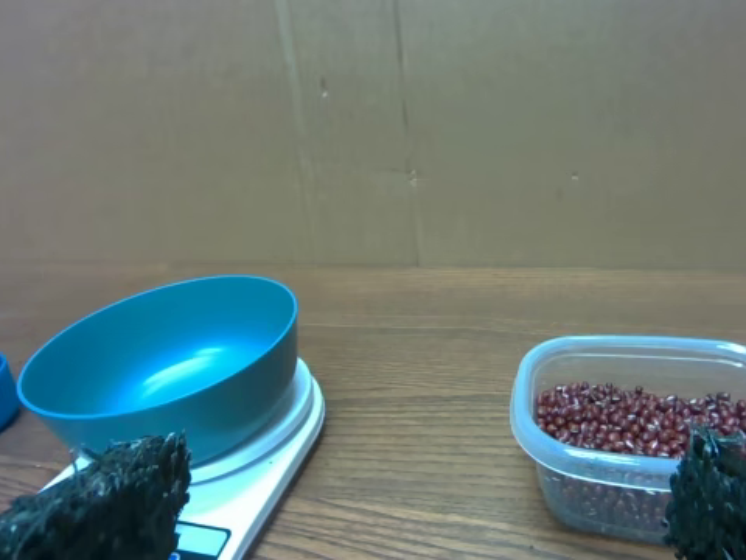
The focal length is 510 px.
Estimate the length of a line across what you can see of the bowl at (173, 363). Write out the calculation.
True size ≈ 15.9 cm
Opposite edges: (24, 370), (292, 370)
Apparent size = 292 - 24 = 268 px
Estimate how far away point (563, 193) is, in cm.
58.5
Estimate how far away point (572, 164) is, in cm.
57.0
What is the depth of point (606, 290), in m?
0.56
